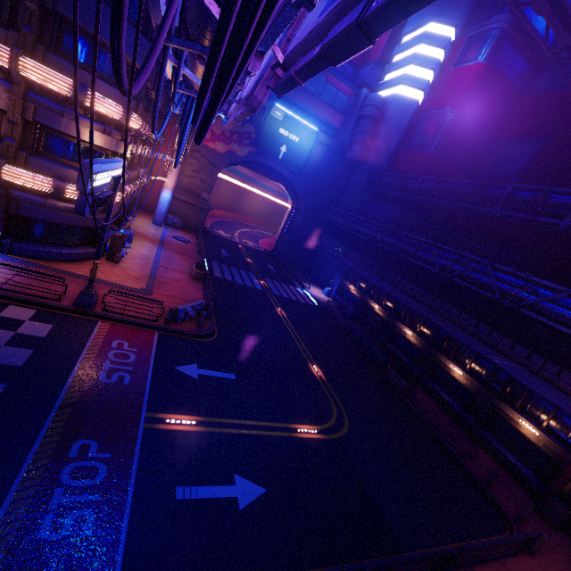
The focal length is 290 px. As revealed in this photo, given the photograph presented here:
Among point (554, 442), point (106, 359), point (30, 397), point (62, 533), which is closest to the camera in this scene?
point (62, 533)

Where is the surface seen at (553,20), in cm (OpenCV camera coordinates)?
(1532, -1517, 1631)

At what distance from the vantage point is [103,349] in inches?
480

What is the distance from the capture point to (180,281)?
850 inches

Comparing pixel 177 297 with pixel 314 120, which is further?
pixel 314 120

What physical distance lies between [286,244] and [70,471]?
38.0 m

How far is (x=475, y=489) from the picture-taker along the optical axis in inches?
559

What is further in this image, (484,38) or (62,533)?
(484,38)

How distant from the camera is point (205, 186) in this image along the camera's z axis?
36844 mm

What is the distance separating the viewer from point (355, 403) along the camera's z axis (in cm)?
1672

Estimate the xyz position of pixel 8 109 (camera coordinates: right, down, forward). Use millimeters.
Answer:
(-12500, -7951, 12883)

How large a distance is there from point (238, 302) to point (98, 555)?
17478 millimetres

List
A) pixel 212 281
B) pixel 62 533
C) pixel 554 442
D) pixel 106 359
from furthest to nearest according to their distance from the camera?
1. pixel 212 281
2. pixel 554 442
3. pixel 106 359
4. pixel 62 533

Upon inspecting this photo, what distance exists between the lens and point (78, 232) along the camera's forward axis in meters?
17.7

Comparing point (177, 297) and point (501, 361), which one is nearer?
point (501, 361)

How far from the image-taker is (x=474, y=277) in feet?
65.9

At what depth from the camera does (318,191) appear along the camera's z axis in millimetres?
41656

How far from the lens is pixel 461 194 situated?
27094mm

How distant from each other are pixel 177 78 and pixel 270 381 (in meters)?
13.3

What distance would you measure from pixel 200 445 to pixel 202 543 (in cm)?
291

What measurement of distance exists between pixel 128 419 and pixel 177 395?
2103 millimetres

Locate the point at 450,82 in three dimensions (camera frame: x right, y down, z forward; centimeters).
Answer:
(2009, -2477, 3484)

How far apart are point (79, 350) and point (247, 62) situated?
41.1ft
